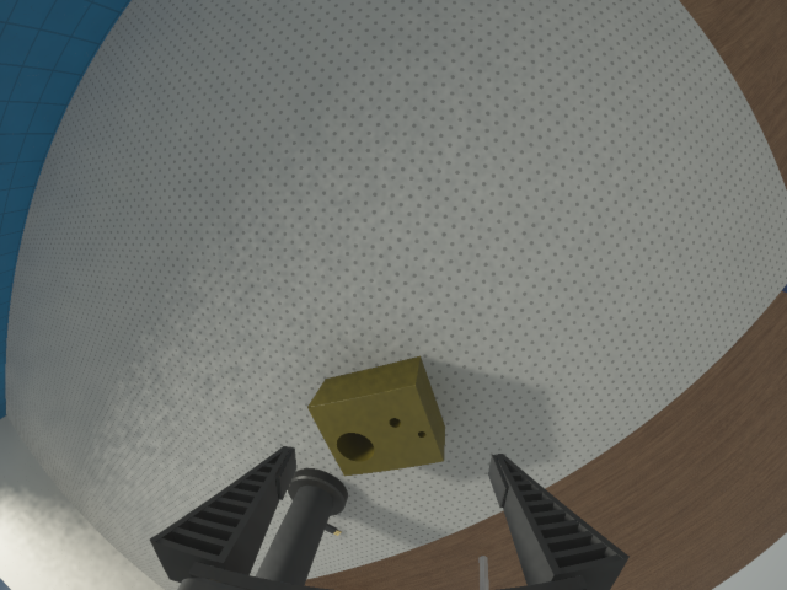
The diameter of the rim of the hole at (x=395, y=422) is 1.2 cm.
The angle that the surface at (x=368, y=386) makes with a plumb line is 0°.
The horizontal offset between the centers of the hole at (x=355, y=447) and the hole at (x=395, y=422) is 5.8 cm.
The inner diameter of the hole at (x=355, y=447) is 4.2 cm.
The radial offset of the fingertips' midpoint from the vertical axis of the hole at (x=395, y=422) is 10.1 cm.
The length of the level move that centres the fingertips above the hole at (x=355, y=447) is 15.3 cm.
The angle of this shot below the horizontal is 72°.
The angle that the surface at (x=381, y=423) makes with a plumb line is 90°.
